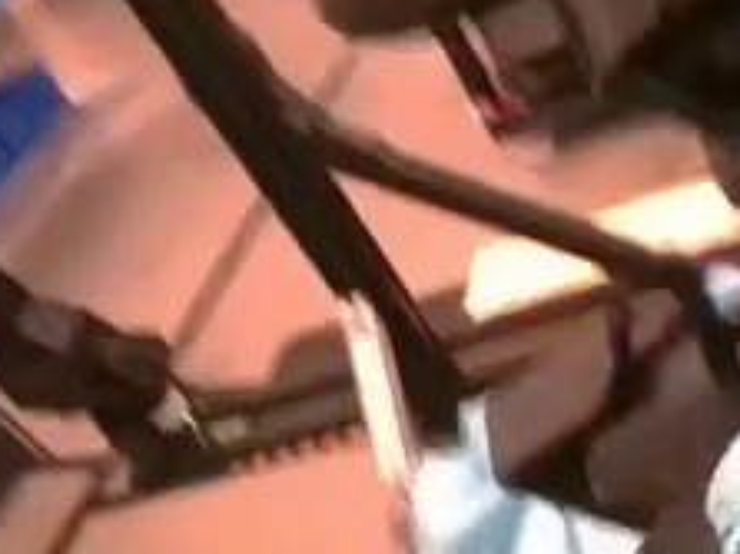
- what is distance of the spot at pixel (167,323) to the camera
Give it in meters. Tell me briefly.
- Roughly 3.36 meters.
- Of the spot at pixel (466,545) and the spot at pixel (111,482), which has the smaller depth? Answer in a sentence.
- The spot at pixel (466,545) is in front.
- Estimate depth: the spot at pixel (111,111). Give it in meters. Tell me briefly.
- Approximately 5.18 meters.
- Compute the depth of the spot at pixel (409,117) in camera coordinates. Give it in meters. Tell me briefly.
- Maybe 3.53 meters.
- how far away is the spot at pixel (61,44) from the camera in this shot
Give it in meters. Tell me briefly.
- Close to 4.96 meters.
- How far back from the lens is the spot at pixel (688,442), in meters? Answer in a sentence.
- That's 0.17 meters.
